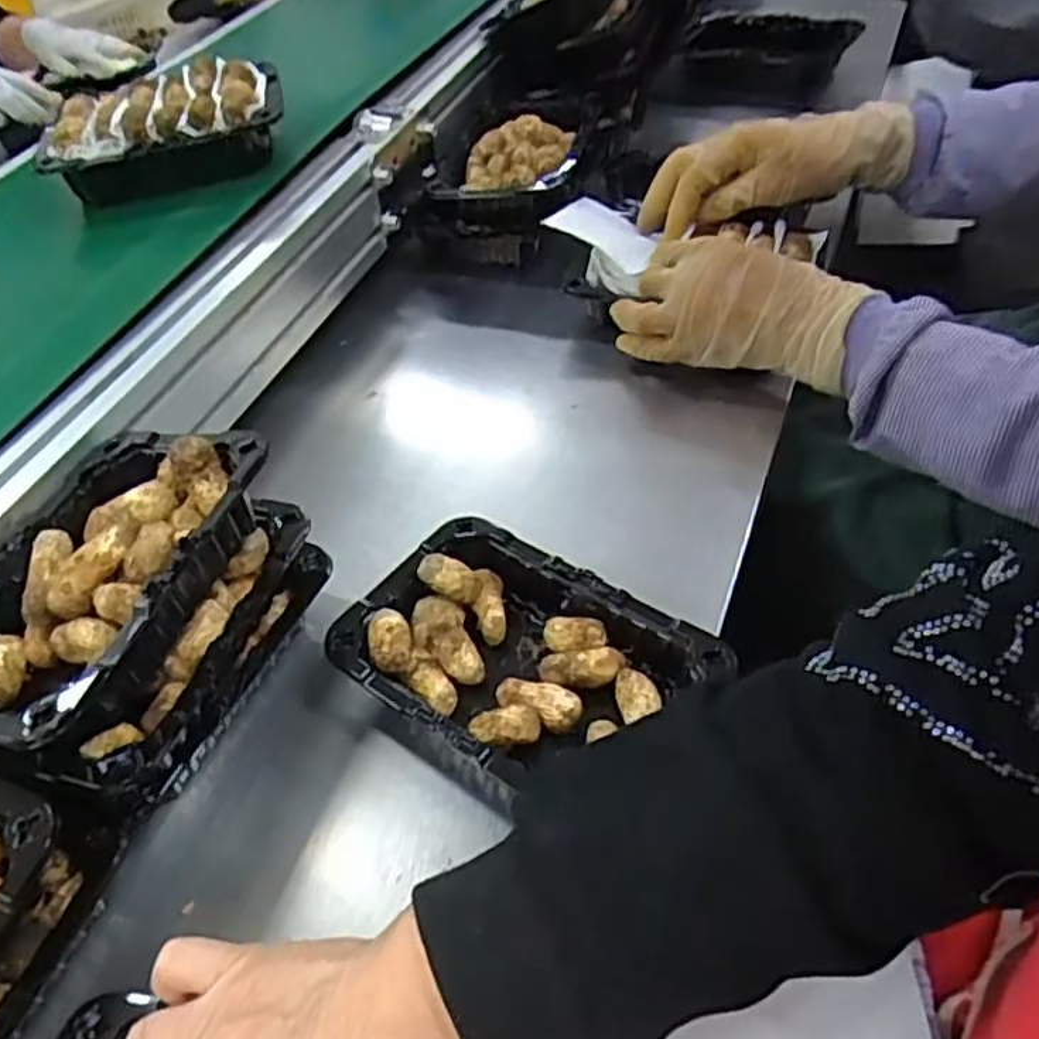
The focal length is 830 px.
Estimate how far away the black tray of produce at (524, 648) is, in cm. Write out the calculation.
Edges: (324, 643), (731, 669)
Actual size ≈ 21.9 cm
Size in the image = √((731 - 324)² + (669 - 643)²) = 408 px
Distance = focal length · actual size / size in the image = 830 · 21.9 / 408 = 44.6 cm
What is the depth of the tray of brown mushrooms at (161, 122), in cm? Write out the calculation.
Edges: (38, 164), (284, 103)
Actual size ≈ 19.3 cm
Size in the image = √((284 - 38)² + (164 - 103)²) = 253 px
Distance = focal length · actual size / size in the image = 830 · 19.3 / 253 = 63.3 cm
